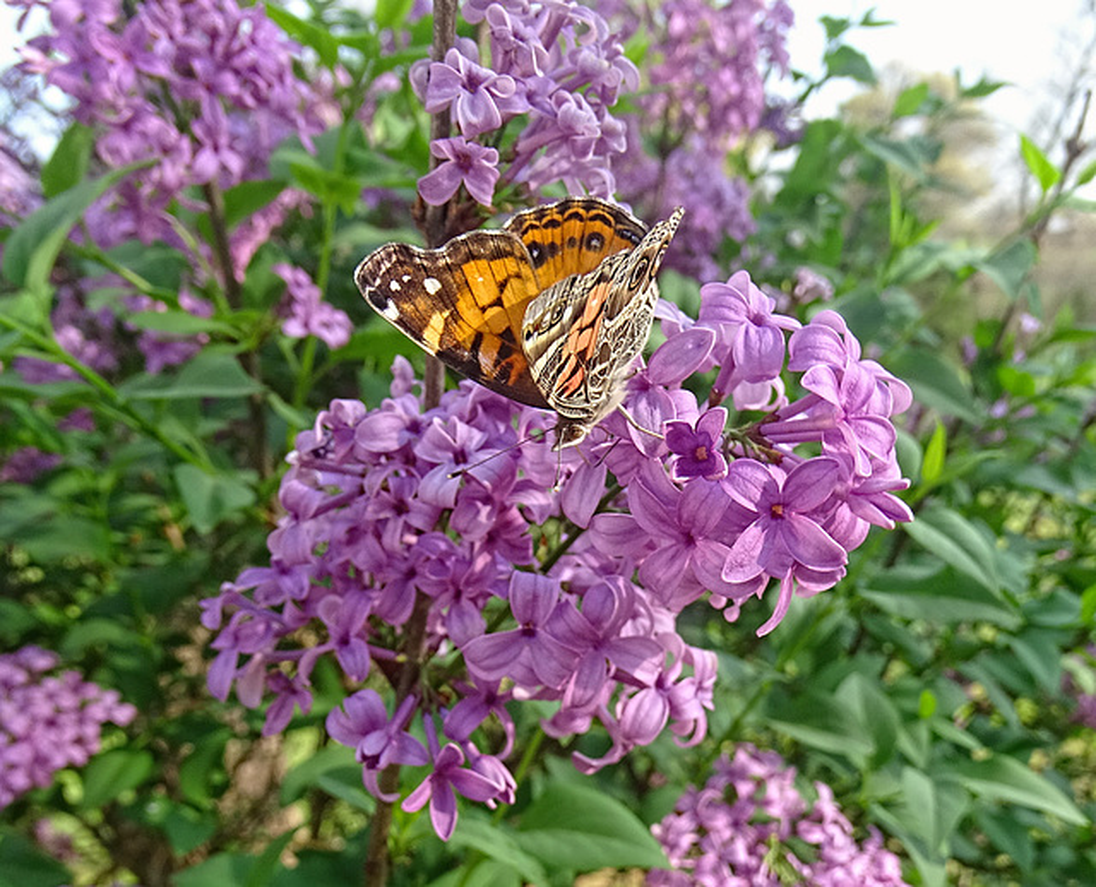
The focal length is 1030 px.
Could you check which is nearer to the camera, the green leaf at (937, 598) or the butterfly?
=> the butterfly
Please work out how wide the pale purple flower at (451, 786) is.
=> approx. 1.2 cm
Quick check: width of the butterfly?
=> approx. 4.6 cm
Estimate the physical length of the lilac flower cluster at (557, 545) from the picture.
=> approx. 11.9 cm
Measure the individual lilac floret at (473, 95) for me, longest side.
=> approx. 1.6 cm
